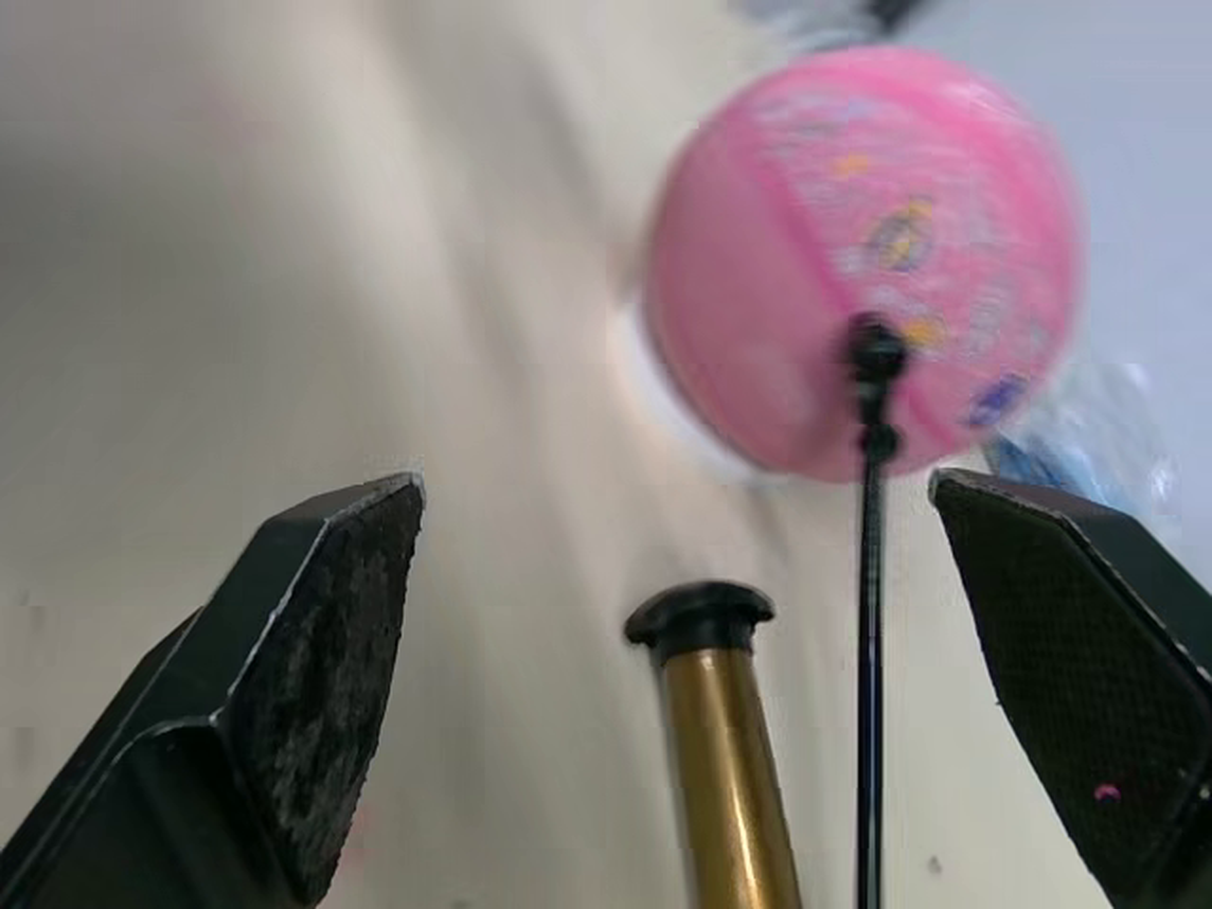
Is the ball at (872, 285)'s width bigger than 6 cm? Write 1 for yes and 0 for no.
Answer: 1
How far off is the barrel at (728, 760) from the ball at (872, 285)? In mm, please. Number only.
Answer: 155
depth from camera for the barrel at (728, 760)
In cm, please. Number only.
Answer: 22.7
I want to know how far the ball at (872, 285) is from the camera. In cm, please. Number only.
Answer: 23.8
